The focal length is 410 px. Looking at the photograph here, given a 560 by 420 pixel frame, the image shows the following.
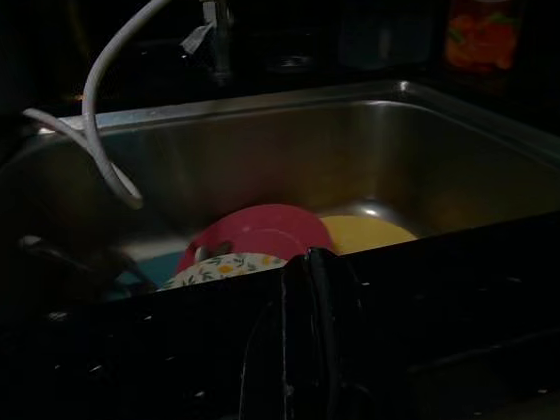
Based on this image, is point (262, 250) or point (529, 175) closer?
point (529, 175)

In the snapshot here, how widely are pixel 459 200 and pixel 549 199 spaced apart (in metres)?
0.120

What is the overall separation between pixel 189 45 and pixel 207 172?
16.8cm

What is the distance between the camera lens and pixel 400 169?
57.7 cm

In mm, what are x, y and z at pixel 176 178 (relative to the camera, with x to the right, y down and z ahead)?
(-143, -44, 563)

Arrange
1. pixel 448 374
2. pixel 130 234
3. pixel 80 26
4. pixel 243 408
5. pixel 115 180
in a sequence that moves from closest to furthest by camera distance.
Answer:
pixel 243 408, pixel 448 374, pixel 115 180, pixel 80 26, pixel 130 234

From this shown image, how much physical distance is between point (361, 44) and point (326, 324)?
0.590 meters

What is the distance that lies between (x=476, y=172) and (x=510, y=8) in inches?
8.63

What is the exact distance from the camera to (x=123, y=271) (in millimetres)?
546

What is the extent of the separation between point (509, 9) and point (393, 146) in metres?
0.215

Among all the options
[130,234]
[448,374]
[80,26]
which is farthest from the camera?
[130,234]

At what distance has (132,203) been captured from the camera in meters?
0.408

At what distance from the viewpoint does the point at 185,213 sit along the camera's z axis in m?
0.590

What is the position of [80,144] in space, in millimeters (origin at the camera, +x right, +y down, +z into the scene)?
(-242, -80, 490)

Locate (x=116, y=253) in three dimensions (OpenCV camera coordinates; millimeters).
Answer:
(-226, 60, 561)

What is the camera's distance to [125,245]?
57.1 centimetres

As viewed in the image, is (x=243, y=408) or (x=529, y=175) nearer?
(x=243, y=408)

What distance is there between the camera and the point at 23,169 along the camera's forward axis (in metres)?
0.441

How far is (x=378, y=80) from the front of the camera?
59.0cm

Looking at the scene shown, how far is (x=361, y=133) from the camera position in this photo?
585 mm

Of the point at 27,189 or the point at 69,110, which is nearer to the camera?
the point at 27,189

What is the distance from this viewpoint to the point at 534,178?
0.390 m

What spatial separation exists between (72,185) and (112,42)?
0.189 meters
